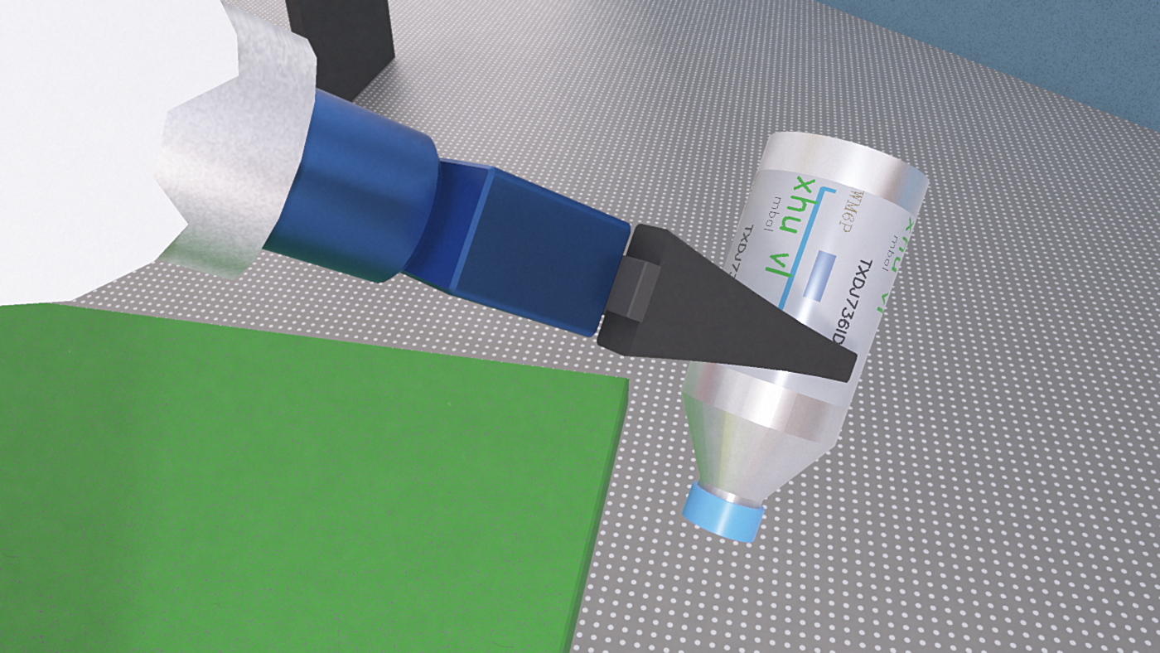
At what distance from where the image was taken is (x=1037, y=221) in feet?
7.723

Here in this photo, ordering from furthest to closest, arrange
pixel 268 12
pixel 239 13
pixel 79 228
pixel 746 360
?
pixel 268 12 > pixel 746 360 > pixel 239 13 > pixel 79 228

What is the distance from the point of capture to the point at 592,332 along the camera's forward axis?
9.82 inches

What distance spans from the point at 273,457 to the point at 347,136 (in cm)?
42.9

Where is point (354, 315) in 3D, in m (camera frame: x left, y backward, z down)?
(0.514, -2.040, -0.025)

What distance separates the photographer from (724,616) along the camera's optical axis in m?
1.411

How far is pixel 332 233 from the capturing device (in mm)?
227

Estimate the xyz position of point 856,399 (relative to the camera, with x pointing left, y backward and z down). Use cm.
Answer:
(-55.9, -181.0, 14.8)

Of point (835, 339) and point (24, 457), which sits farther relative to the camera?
point (24, 457)

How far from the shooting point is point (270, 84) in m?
0.202

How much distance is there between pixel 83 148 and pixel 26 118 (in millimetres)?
12

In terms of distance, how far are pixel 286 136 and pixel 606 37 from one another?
11.180ft

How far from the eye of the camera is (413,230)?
236 millimetres

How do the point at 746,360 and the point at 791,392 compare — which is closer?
the point at 746,360

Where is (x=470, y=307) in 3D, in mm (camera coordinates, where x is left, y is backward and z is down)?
(253, -2064, -45)

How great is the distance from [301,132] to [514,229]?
5.6 cm

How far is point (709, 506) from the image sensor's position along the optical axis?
0.343 metres

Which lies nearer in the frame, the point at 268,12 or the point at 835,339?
the point at 835,339

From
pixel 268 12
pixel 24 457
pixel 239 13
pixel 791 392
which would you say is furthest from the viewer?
pixel 268 12

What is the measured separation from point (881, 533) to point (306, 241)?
148.8 centimetres

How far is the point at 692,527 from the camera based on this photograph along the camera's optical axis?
1553mm

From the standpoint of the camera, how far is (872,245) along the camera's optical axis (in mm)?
322

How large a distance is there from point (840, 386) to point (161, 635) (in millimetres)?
397
